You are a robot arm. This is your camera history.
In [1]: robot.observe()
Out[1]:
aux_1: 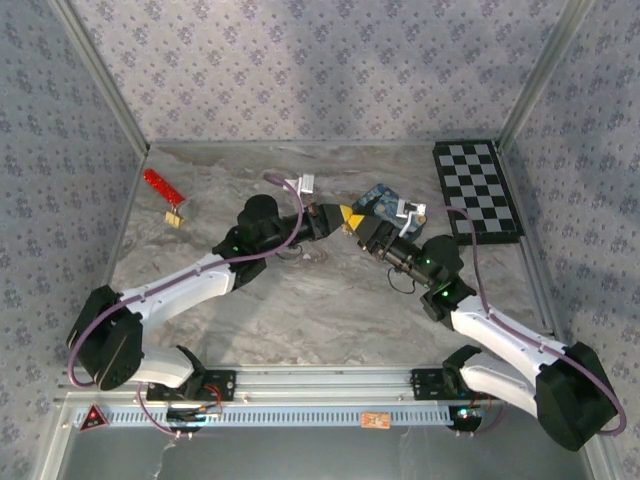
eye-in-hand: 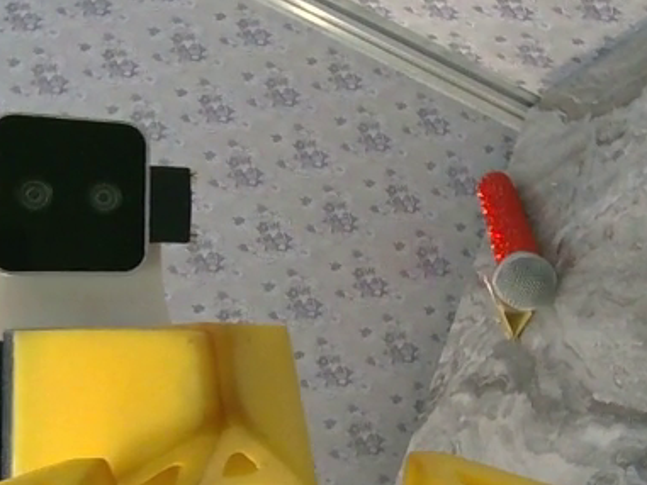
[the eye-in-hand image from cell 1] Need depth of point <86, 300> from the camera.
It's 16.8 cm away.
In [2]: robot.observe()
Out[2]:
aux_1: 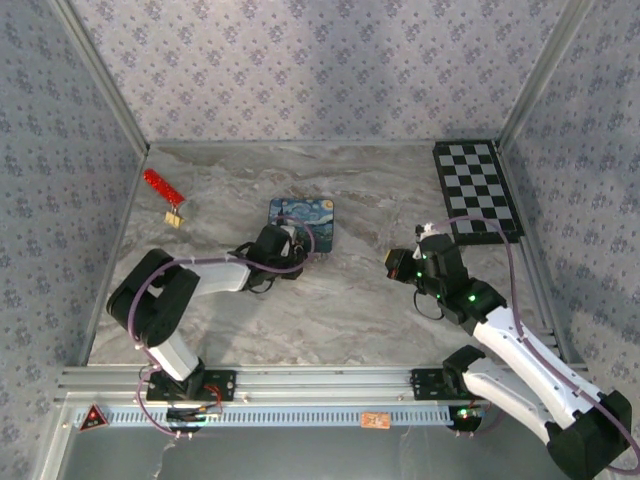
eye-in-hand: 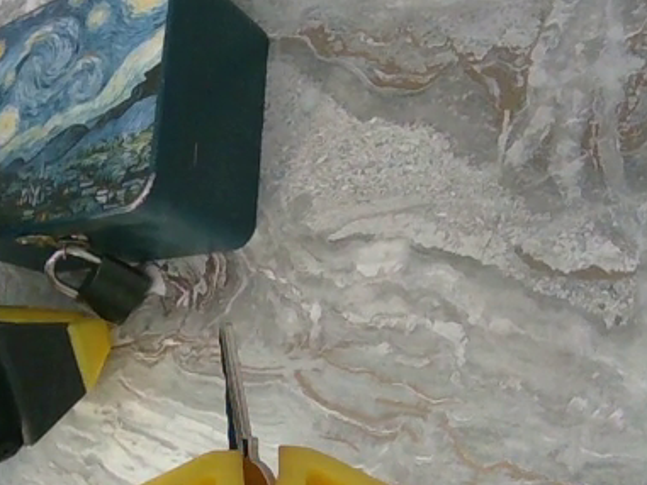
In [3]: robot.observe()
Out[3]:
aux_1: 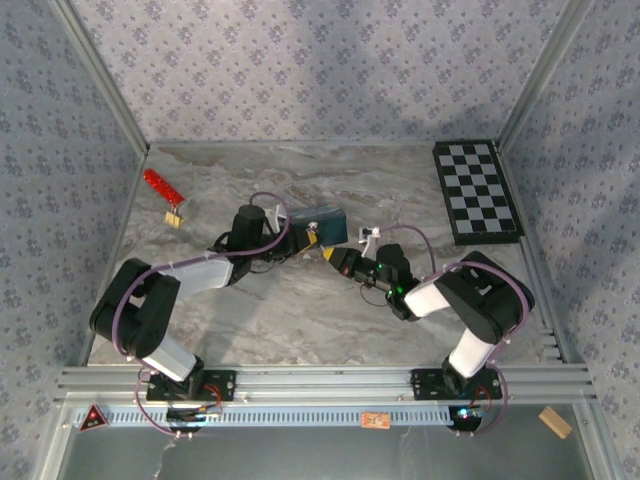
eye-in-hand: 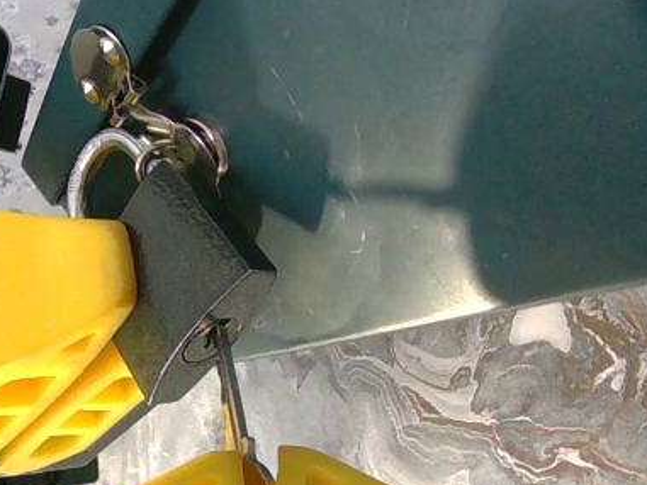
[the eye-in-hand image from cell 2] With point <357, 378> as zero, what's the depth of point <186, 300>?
About 5.8 cm further away.
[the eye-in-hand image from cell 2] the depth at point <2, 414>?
Somewhere near 27.8 cm.
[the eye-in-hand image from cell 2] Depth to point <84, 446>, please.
About 34.1 cm.
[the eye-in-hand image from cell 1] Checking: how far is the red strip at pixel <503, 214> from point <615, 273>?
Approximately 17.1 cm.
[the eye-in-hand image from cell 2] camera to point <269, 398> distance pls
The depth is 29.2 cm.
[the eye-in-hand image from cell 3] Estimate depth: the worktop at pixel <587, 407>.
Roughly 17.0 cm.
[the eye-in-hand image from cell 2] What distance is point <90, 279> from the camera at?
Depth: 31.7 cm.
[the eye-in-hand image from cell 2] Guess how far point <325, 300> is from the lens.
It's about 29.1 cm away.
